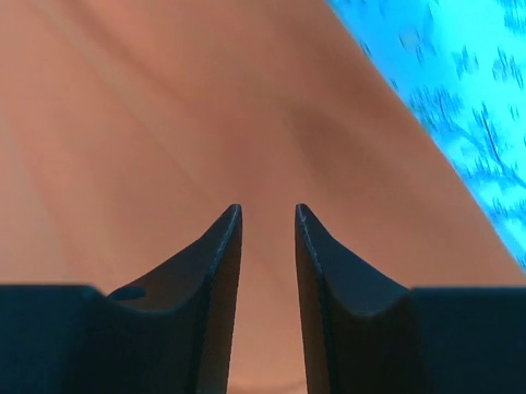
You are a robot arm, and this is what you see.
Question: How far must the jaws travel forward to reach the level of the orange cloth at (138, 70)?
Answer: about 0.08 m

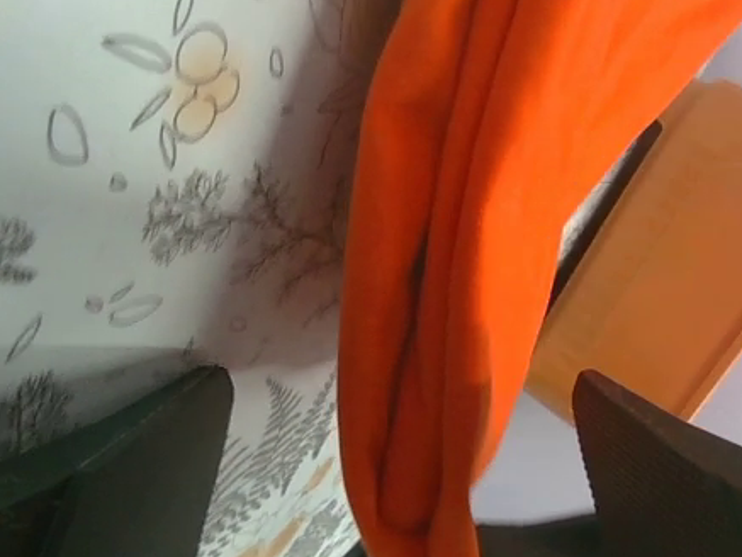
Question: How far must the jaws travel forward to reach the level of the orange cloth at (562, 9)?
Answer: about 0.02 m

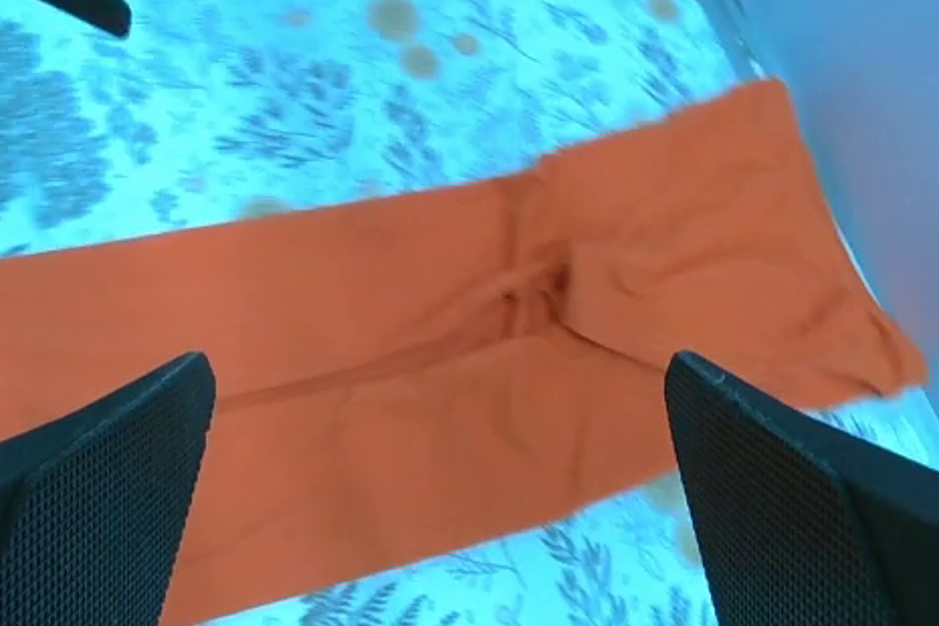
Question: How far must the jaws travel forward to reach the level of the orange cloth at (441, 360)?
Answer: about 0.18 m

